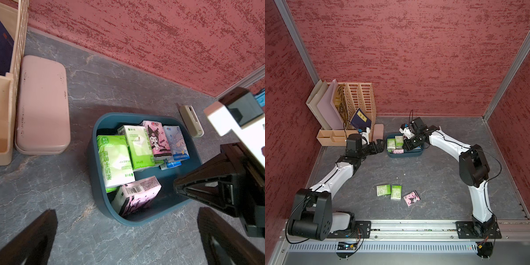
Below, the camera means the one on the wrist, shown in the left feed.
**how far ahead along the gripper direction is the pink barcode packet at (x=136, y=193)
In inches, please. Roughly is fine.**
The along-axis distance from the fingertips to the pink barcode packet at (x=136, y=193) works out to 4 inches.

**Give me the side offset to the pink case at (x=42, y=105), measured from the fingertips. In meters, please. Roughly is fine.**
The lateral move that lines the hand up with the pink case at (x=42, y=105) is 0.13 meters left.

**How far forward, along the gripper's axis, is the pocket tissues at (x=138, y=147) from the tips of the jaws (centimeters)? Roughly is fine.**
Counting only the direction the gripper points, the pocket tissues at (x=138, y=147) is ahead of the jaw tips by 16 centimeters.

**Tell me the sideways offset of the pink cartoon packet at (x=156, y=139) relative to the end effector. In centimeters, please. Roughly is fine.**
Lining my fingers up with the pink cartoon packet at (x=156, y=139) takes a sideways move of 6 centimeters right.

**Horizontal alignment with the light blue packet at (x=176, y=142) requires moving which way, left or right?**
Measured against the claw, the light blue packet at (x=176, y=142) lies right.

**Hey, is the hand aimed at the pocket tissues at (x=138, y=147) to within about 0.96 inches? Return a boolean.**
False

